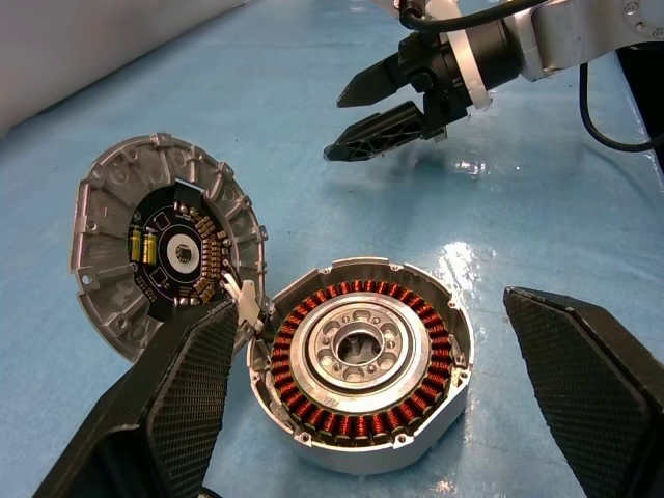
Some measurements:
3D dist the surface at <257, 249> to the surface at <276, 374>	5.8 centimetres.
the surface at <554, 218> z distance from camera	25.6 centimetres.
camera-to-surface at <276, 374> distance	17.5 centimetres.
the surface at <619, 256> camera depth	22.6 centimetres.
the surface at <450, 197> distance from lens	28.6 centimetres.
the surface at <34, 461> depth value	19.2 centimetres.
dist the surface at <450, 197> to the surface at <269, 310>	16.2 centimetres.
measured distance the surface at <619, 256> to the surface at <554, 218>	4.3 centimetres.
